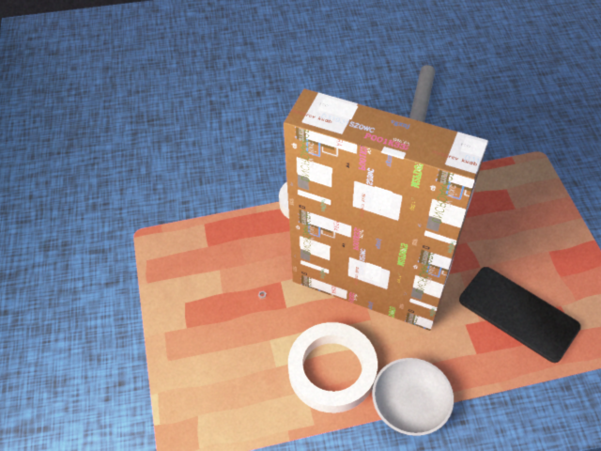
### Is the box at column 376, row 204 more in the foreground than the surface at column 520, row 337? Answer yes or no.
Yes.

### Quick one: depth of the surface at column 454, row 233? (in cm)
73.5 cm.

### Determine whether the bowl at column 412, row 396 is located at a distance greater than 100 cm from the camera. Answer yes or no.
No.

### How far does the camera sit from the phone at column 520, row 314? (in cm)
92.1 cm.

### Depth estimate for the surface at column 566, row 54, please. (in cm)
122.1 cm.

